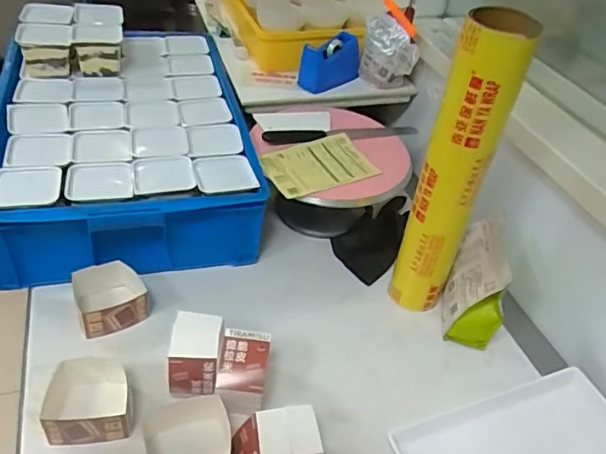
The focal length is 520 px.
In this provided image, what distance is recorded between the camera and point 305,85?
1.058 m

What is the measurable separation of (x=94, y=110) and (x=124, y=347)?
42.4cm

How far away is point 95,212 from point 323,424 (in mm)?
420

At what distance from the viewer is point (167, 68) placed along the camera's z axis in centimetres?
105.1

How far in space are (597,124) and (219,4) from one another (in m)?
0.915

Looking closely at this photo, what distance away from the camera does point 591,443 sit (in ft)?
2.244

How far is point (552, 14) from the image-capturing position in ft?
3.630

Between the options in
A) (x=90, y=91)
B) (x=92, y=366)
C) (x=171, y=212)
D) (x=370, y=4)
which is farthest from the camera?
(x=370, y=4)

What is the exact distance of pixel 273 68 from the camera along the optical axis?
1117 millimetres

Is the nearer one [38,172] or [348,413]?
[348,413]

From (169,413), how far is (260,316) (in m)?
0.208

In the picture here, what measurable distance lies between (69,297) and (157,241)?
0.152 m

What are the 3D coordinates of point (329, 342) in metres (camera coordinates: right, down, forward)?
(0.040, 0.172, 0.774)

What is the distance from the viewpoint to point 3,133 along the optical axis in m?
0.824

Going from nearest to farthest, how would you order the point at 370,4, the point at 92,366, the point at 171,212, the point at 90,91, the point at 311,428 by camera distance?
the point at 311,428, the point at 92,366, the point at 171,212, the point at 90,91, the point at 370,4

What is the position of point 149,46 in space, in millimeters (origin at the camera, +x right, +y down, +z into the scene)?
(-325, -382, 1095)

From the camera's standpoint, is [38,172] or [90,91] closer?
[38,172]

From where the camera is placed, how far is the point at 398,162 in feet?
3.109

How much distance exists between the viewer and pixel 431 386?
2.397 ft

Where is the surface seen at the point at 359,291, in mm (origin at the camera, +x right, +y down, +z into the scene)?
(94, 107, 863)

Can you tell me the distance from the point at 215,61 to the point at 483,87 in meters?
0.643

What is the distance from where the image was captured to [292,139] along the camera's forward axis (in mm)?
912

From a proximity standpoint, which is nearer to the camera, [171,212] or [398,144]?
[171,212]
